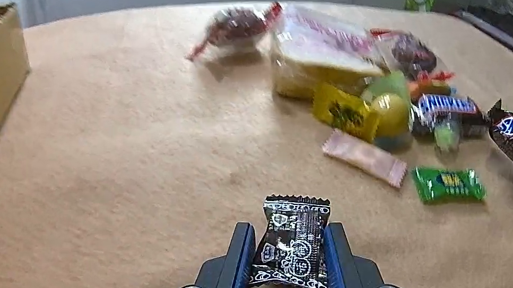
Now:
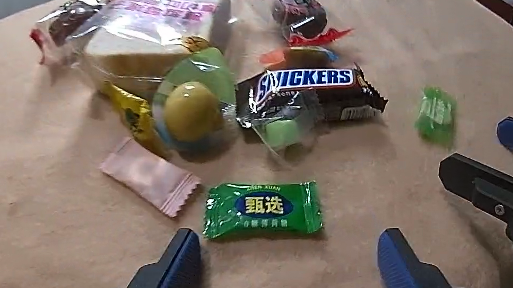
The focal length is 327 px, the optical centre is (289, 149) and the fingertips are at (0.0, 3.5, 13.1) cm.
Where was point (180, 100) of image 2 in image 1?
[394, 105]
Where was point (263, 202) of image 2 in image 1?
[451, 178]
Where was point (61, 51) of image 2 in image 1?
[218, 51]
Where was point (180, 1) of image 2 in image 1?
[342, 32]
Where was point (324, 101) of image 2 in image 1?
[462, 121]
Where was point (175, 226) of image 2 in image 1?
[398, 194]
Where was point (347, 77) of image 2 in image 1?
[471, 107]
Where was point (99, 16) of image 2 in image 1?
[279, 29]
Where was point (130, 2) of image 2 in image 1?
[308, 24]
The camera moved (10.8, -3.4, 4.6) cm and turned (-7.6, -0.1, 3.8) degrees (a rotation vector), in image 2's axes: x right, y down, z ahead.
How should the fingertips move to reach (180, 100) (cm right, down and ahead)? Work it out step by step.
In image 1: (394, 105)
Lens distortion: small
Without the rotation = (394, 105) rotated by (7.6, 0.1, -3.8) degrees = (393, 53)
Parallax in x = 393 - 180 = 213 px
Pixels from centre = 393 - 289 = 104 px
Depth = (focal length * move right - pixels from centre * move ahead) / parallax = (327 * 10.8 - 104 * 4.6) / 213 = (3531.6 - 478.4) / 213 = 3053.2 / 213 = 14.3 cm
Right of the camera ≈ -5.0 cm
Down from the camera ≈ -2.2 cm
Offset = (right, down, depth) - fingertips = (-5.0, -2.2, 14.3) - (0.0, 3.5, 13.1) = (-5.0, -5.7, 1.2) cm
Is that point where the fingertips would close? no
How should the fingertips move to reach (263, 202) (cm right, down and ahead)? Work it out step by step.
In image 1: (451, 178)
Lens distortion: too large to triangulate
Depth ≈ 13.1 cm
Right of the camera = (x - centre x) * depth / focal length = (263 - 289) * 13.1 / 327 = -1.0 cm
Down from the camera = (y - centre y) * depth / focal length = (202 - 149) * 13.1 / 327 = 2.1 cm
Offset = (right, down, depth) - fingertips = (-1.0, 2.1, 13.1) - (0.0, 3.5, 13.1) = (-1.0, -1.4, 0.0) cm
Is that point where the fingertips would close? maybe
